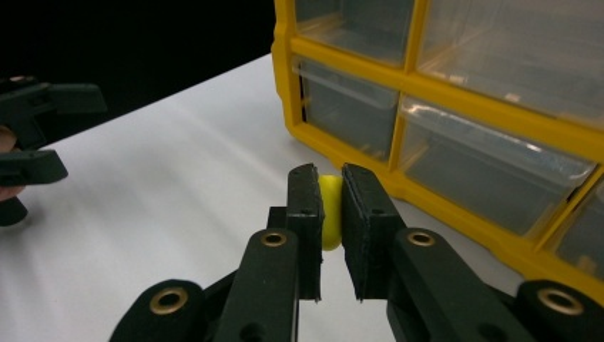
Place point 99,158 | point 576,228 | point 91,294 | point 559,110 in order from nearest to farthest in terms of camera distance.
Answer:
1. point 559,110
2. point 576,228
3. point 91,294
4. point 99,158

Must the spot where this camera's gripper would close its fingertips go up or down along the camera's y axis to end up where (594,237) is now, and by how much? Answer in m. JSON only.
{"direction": "down", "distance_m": 0.033}

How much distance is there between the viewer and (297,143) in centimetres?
36.4

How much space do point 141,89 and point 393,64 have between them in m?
1.324

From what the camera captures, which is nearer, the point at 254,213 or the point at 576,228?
the point at 576,228

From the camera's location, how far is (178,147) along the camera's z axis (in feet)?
1.225

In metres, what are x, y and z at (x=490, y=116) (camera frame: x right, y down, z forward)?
(0.114, -0.033, 0.185)

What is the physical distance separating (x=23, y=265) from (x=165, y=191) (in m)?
0.128

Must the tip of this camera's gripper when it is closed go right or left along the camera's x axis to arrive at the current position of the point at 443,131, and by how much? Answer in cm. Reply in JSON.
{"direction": "right", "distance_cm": 8.9}

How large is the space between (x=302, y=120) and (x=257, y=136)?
0.065 m

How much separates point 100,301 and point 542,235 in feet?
1.053

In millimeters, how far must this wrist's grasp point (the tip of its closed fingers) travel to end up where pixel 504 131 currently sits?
138

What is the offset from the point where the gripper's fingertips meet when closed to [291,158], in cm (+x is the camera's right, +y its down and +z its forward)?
(-2.0, -2.0, 23.0)

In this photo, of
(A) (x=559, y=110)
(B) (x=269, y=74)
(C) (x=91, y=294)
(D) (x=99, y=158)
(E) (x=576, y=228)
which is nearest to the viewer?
(A) (x=559, y=110)

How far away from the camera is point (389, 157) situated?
10.54 inches

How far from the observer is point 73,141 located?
0.398m

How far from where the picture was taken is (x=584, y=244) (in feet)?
0.617

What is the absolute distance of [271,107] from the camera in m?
0.428

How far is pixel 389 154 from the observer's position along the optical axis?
0.275m

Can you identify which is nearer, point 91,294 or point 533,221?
point 533,221

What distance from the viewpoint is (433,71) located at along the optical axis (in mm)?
205

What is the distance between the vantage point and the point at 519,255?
21.4cm

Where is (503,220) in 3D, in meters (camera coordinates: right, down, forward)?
(0.147, 0.036, 0.224)

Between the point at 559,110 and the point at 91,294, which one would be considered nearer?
the point at 559,110

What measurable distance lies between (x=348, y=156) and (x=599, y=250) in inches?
7.45

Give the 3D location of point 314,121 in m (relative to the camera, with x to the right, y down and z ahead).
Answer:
(0.014, -0.053, 0.338)

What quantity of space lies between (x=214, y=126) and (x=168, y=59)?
1.094 metres
